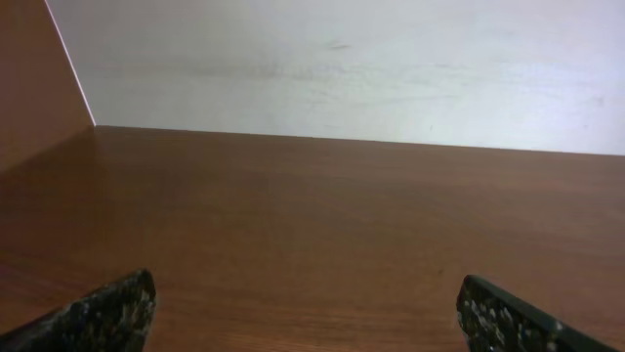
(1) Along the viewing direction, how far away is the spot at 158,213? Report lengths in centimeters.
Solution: Roughly 41.5 centimeters from the viewpoint.
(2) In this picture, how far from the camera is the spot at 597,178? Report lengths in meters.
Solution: Depth: 0.498 meters.
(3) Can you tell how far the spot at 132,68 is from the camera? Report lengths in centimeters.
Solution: It's about 61.5 centimeters away.
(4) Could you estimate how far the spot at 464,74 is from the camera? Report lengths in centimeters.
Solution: Depth: 53.7 centimeters.
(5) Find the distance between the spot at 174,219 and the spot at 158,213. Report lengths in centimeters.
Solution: About 2.9 centimeters.
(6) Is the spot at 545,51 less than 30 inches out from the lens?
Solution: yes
